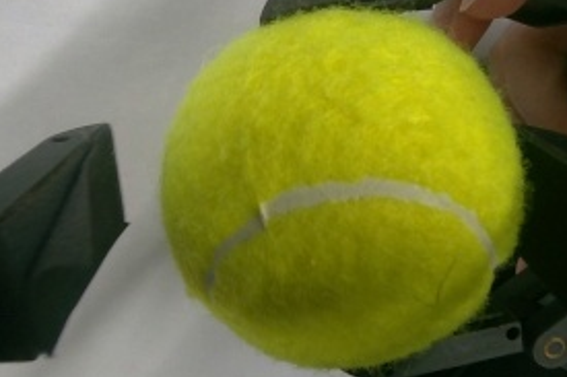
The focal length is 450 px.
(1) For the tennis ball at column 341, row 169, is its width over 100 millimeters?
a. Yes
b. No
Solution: b
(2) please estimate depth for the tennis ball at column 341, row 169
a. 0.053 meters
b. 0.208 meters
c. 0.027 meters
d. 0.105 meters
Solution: a
